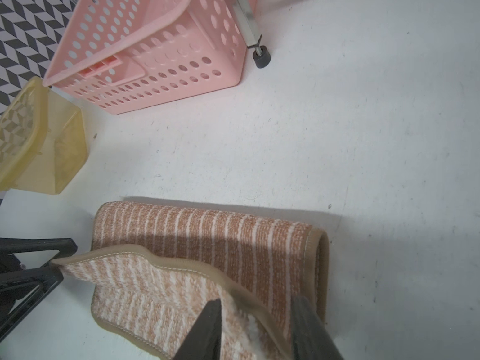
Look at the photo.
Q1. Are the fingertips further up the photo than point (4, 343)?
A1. Yes.

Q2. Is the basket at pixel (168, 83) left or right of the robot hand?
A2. Left.

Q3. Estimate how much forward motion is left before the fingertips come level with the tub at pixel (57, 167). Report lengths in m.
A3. 0.222 m.

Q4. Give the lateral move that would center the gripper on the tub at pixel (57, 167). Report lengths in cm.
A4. Left: 26.4 cm.

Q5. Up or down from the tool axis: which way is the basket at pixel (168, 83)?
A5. Up.

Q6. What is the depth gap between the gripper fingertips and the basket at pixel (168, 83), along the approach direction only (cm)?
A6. 17.1 cm.

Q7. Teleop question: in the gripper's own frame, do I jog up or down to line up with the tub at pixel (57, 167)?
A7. Down.

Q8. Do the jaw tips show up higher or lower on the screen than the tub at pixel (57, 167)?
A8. Lower.

